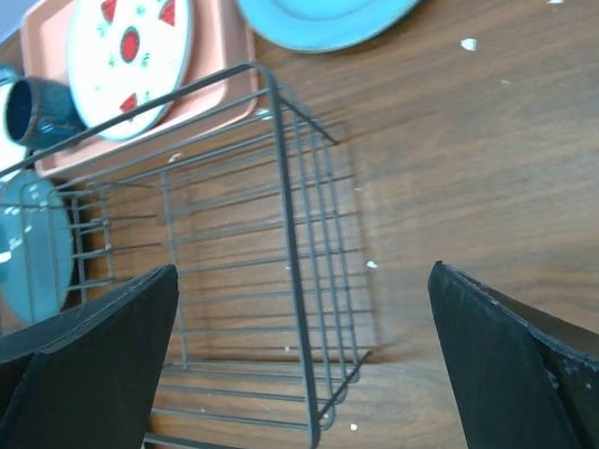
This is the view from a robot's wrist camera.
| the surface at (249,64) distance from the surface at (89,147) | 33.1 centimetres |
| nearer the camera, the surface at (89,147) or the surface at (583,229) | the surface at (583,229) |
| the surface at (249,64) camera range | 28.6 centimetres |
